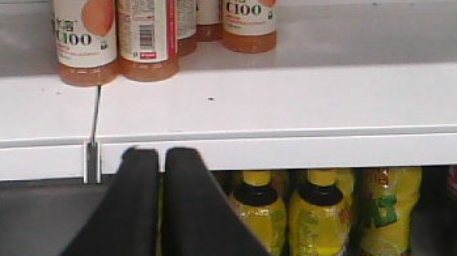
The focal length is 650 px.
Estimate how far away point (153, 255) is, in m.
0.09
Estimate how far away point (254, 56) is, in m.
0.73
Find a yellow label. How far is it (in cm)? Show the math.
Location: (317, 230)
Edge pixels: (291, 248), (343, 253)
Apparent size = √((343 - 291)² + (253 - 248)²) = 52 px
True size ≈ 5.5 cm
Distance = focal length × true size / apparent size = 650 × 5.5 / 52 = 68.8 cm
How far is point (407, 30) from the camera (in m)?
0.79
